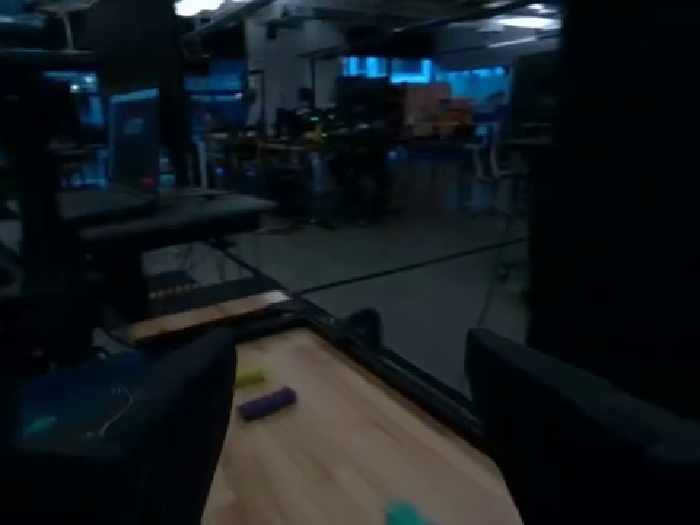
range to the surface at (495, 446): 9.6 cm.
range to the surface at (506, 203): 479.2 cm.
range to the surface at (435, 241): 432.5 cm.
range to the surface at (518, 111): 313.7 cm.
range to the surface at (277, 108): 511.0 cm.
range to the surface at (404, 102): 511.0 cm.
